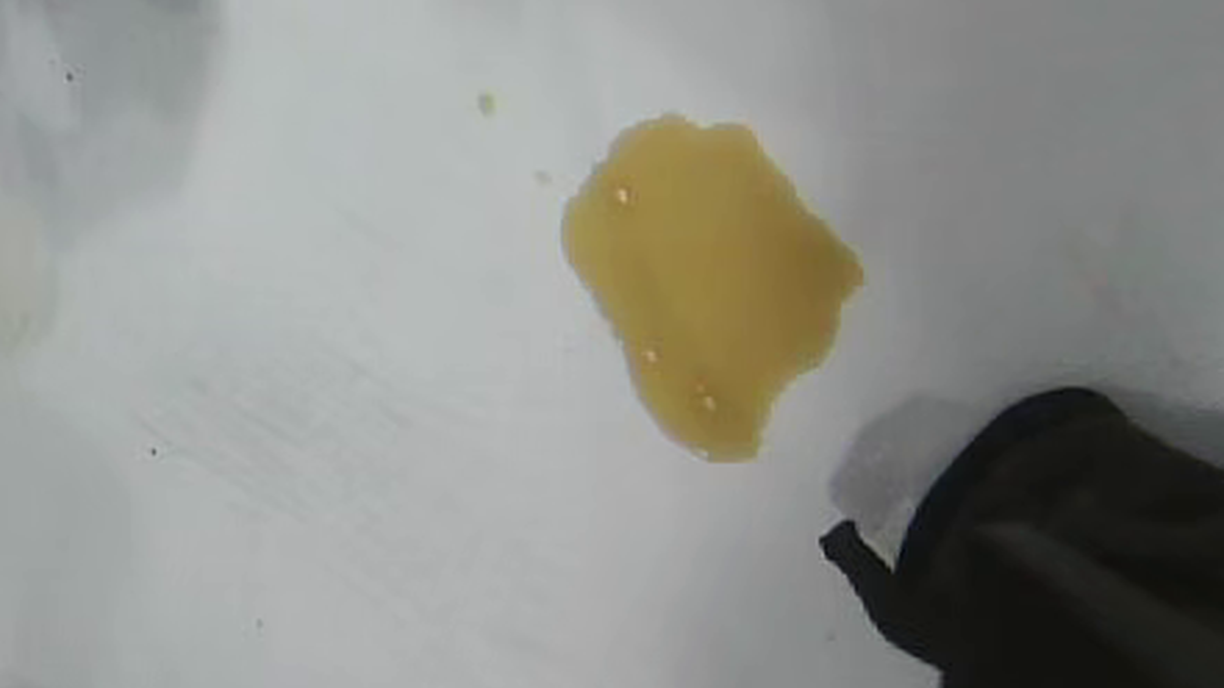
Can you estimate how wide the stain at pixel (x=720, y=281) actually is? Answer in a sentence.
The width of the stain at pixel (x=720, y=281) is 2.5 in.
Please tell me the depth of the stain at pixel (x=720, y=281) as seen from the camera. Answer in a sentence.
Relative to the camera, the stain at pixel (x=720, y=281) sits at a depth of 11.8 in.
